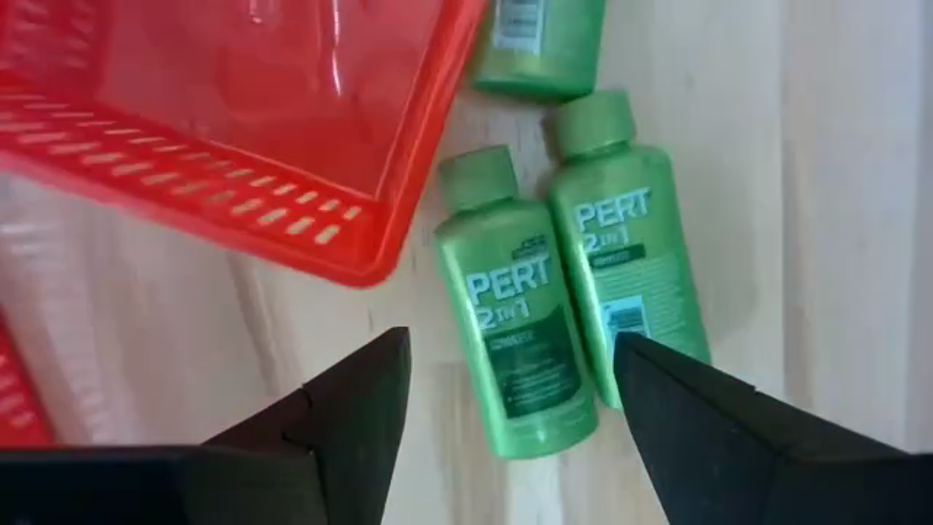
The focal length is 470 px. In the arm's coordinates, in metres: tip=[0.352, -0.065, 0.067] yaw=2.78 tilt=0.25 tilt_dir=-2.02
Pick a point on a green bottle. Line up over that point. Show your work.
Green bottle: at (497, 241)
Where the gripper would land: (500, 316)
Gap right in the image ≈ -0.001 m
Gap up in the image ≈ 0.023 m
Image right, in the arm's axes = (cos(yaw), sin(yaw)) = (cos(2.78), sin(2.78)) = (-0.935, 0.354)
Image up, in the arm's axes = (-sin(yaw), cos(yaw)) = (-0.354, -0.935)
Move = gap right × image right + gap up × image up = -0.001 × (-0.935, 0.354) + 0.023 × (-0.354, -0.935) = (-0.007, -0.022) m
New position = tip + move = (0.352, -0.065) + (-0.007, -0.022) = (0.345, -0.087) m
Length of the move = √((-0.007)² + (-0.022)²) = 0.023 m
Already lined up (within 0.02 m)? 0.023 ≥ 0.02, so no
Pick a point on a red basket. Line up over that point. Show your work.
Red basket: at (238, 117)
Where the gripper would land: (500, 316)
Gap right in the image ≈ -0.086 m
Gap up in the image ≈ 0.065 m
Image right, in the arm's axes = (cos(yaw), sin(yaw)) = (cos(2.78), sin(2.78)) = (-0.935, 0.354)
Image up, in the arm's axes = (-sin(yaw), cos(yaw)) = (-0.354, -0.935)
Move = gap right × image right + gap up × image up = -0.086 × (-0.935, 0.354) + 0.065 × (-0.354, -0.935) = (0.057, -0.091) m
New position = tip + move = (0.352, -0.065) + (0.057, -0.091) = (0.409, -0.156) m
Length of the move = √(0.057² + (-0.091)²) = 0.107 m
Already lined up (within 0.02 m)? 0.107 ≥ 0.02, so no
